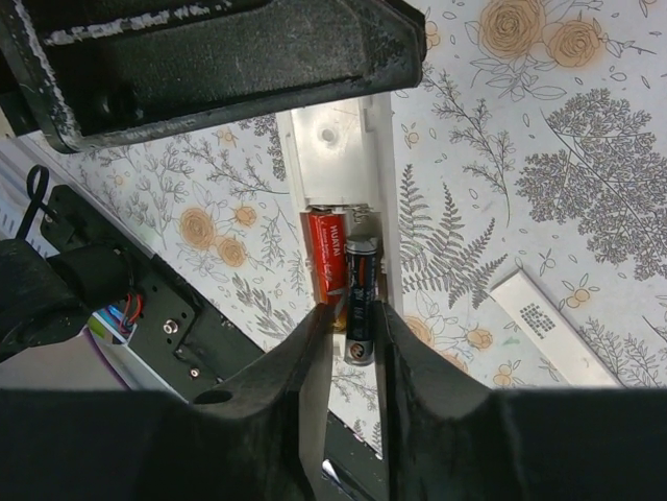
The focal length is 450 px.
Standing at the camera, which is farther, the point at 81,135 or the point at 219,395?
the point at 81,135

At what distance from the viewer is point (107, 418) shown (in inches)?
1.32

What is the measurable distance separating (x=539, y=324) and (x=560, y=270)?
0.141 ft

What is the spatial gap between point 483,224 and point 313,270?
21.2 centimetres

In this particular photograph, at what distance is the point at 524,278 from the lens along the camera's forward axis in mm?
317

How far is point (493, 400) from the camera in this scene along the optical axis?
0.039 meters

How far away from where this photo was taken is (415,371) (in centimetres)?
8.6

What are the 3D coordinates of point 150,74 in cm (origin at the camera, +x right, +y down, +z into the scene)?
(-4.3, -4.1, 10.8)

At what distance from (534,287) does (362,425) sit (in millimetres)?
203

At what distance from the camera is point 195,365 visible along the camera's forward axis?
0.467 meters

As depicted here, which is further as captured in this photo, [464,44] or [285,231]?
[285,231]

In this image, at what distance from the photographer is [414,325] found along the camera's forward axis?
365 mm

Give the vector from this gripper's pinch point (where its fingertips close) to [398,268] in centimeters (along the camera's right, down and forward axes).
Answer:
(1.5, -1.4, 0.1)

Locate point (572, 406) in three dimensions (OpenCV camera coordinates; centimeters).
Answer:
(1.8, 1.1, 3.2)

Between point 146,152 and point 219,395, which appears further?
point 146,152

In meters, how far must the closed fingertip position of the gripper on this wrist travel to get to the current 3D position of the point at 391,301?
0.013

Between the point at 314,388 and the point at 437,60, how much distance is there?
0.263 meters

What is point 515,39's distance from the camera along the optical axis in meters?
0.282

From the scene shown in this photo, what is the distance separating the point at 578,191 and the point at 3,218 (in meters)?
0.586

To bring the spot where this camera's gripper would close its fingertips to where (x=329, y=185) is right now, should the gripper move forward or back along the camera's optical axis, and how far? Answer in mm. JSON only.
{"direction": "back", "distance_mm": 20}

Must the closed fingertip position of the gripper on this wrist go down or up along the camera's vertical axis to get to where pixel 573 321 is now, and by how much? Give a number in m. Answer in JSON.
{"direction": "down", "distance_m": 0.031}

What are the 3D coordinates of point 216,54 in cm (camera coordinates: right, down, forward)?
(-2.7, -4.5, 10.5)

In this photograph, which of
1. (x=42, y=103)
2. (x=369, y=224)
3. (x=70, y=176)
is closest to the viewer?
(x=42, y=103)

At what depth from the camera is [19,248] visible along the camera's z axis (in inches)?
14.38

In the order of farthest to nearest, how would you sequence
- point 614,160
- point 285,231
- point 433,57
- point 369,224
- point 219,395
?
point 285,231, point 433,57, point 614,160, point 369,224, point 219,395

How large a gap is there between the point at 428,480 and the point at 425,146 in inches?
11.22

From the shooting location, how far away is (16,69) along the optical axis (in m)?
0.100
